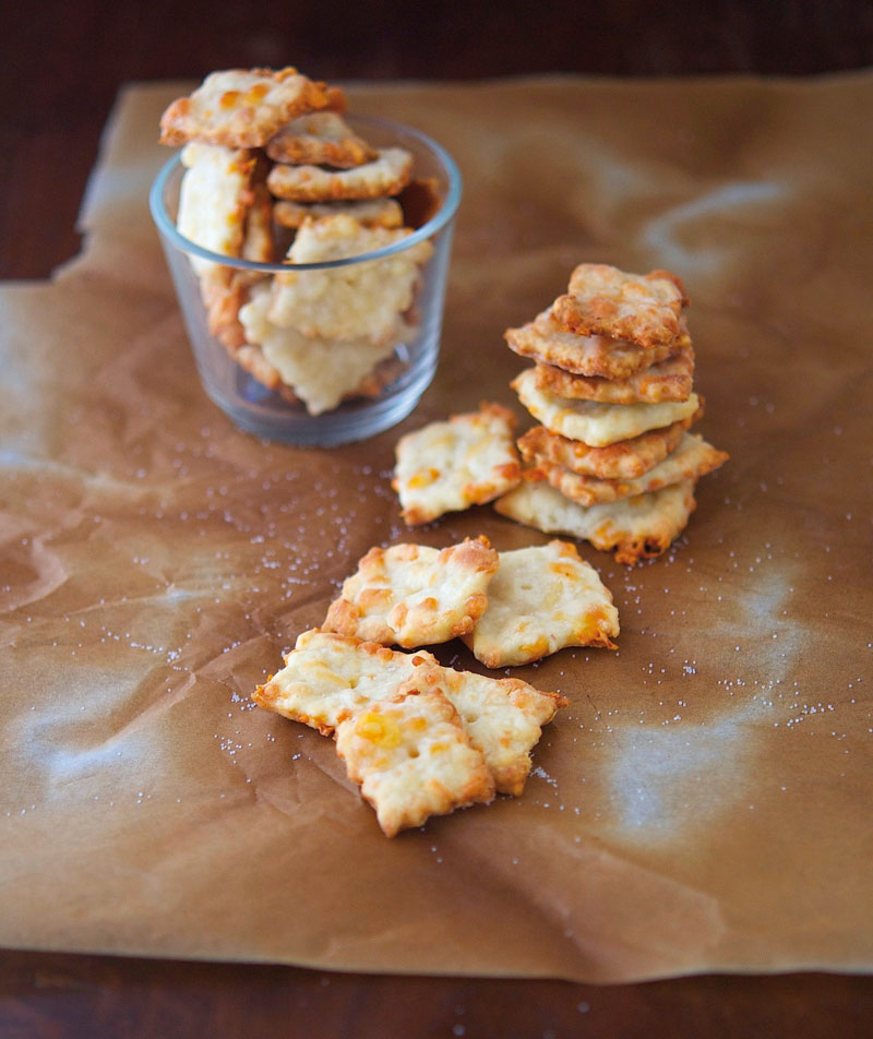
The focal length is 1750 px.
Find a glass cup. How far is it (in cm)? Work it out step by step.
Pixel: (248, 282)
Edges: (202, 383), (457, 206)
Apparent size = sqrt((457 - 202)**2 + (383 - 206)**2) = 310 px
True size ~ 8.6 cm
Distance from the camera = focal length * true size / apparent size = 1750 * 8.6 / 310 = 48.5 cm
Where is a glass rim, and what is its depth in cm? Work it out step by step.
Pixel: (323, 264)
Edges: (162, 234), (461, 192)
Apparent size = sqrt((461 - 162)**2 + (234 - 192)**2) = 302 px
True size ~ 8.0 cm
Distance from the camera = focal length * true size / apparent size = 1750 * 8.0 / 302 = 46.4 cm
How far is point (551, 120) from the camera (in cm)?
62.6
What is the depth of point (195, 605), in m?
0.435
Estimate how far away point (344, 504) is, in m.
0.466
